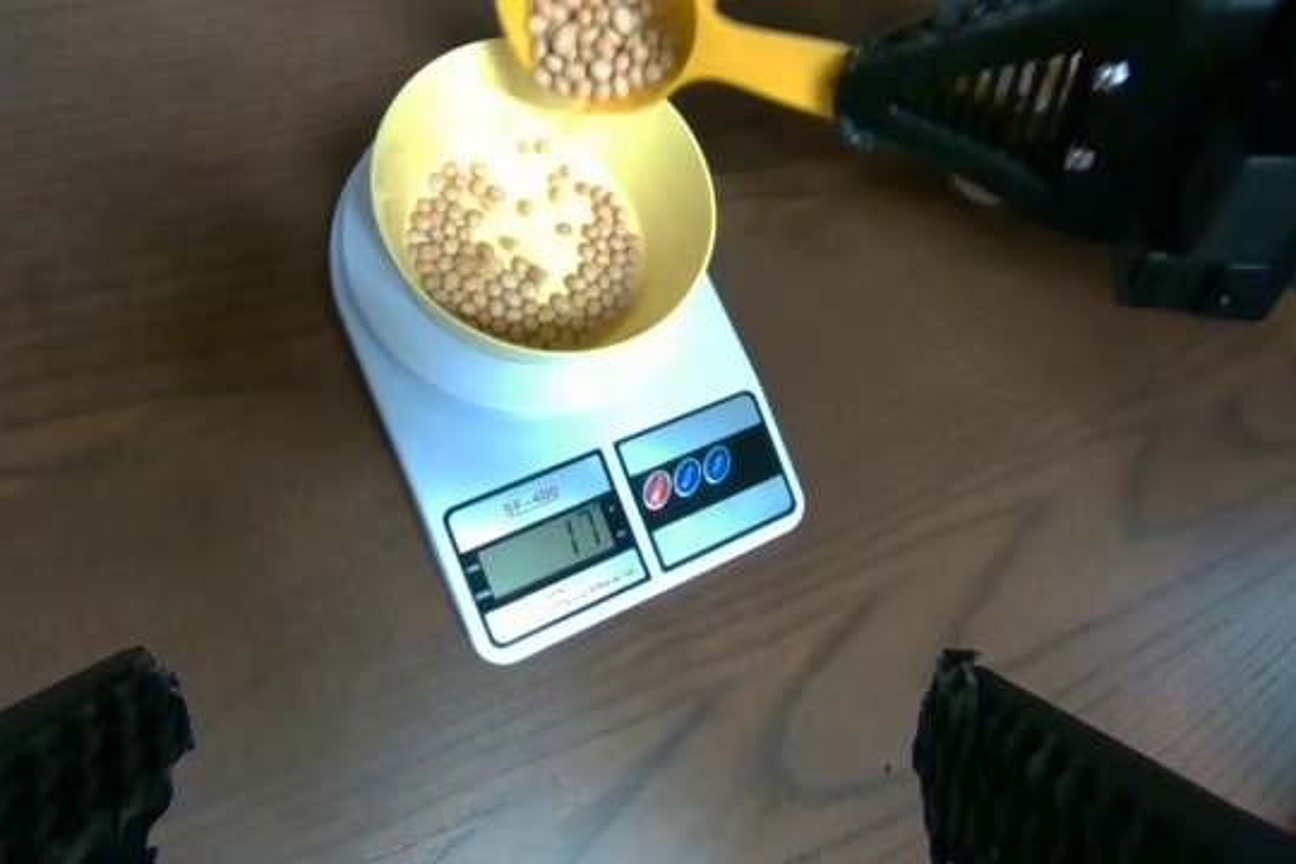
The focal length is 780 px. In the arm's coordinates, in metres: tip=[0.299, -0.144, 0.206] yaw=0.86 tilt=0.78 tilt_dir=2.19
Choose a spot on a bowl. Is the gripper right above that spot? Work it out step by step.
Bowl: pixel (541, 229)
Where the gripper would land: (424, 682)
Gap right in the picture ≈ 0.031 m
Gap up in the picture ≈ 0.166 m
Picture right, in the arm's axes = (cos(yaw), sin(yaw)) = (cos(0.86), sin(0.86)) = (0.652, 0.758)
Picture up, in the arm's axes = (-sin(yaw), cos(yaw)) = (-0.758, 0.652)
Move = gap right × picture right + gap up × picture up = 0.031 × (0.652, 0.758) + 0.166 × (-0.758, 0.652) = (-0.106, 0.132) m
Target = tip + move = (0.299, -0.144) + (-0.106, 0.132) = (0.193, -0.012) m
Distance to move = √((-0.106)² + 0.132²) = 0.169 m
Lined up (within 0.02 m)? 0.169 ≥ 0.02, so no
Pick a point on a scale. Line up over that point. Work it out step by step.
Scale: pixel (601, 519)
Where the gripper would land: (424, 682)
Gap right in the picture ≈ 0.063 m
Gap up in the picture ≈ 0.061 m
Picture right, in the arm's axes = (cos(yaw), sin(yaw)) = (cos(0.86), sin(0.86)) = (0.652, 0.758)
Picture up, in the arm's axes = (-sin(yaw), cos(yaw)) = (-0.758, 0.652)
Move = gap right × picture right + gap up × picture up = 0.063 × (0.652, 0.758) + 0.061 × (-0.758, 0.652) = (-0.005, 0.088) m
Target = tip + move = (0.299, -0.144) + (-0.005, 0.088) = (0.294, -0.056) m
Distance to move = √((-0.005)² + 0.088²) = 0.088 m
Lined up before the move (within 0.02 m)? 0.088 ≥ 0.02, so no
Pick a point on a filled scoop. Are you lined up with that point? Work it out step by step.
Filled scoop: pixel (601, 49)
Where the gripper would land: (424, 682)
Gap right in the picture ≈ 0.035 m
Gap up in the picture ≈ 0.188 m
Picture right, in the arm's axes = (cos(yaw), sin(yaw)) = (cos(0.86), sin(0.86)) = (0.652, 0.758)
Picture up, in the arm's axes = (-sin(yaw), cos(yaw)) = (-0.758, 0.652)
Move = gap right × picture right + gap up × picture up = 0.035 × (0.652, 0.758) + 0.188 × (-0.758, 0.652) = (-0.120, 0.149) m
Target = tip + move = (0.299, -0.144) + (-0.120, 0.149) = (0.179, 0.005) m
Distance to move = √((-0.120)² + 0.149²) = 0.191 m
Lined up (within 0.02 m)? 0.191 ≥ 0.02, so no
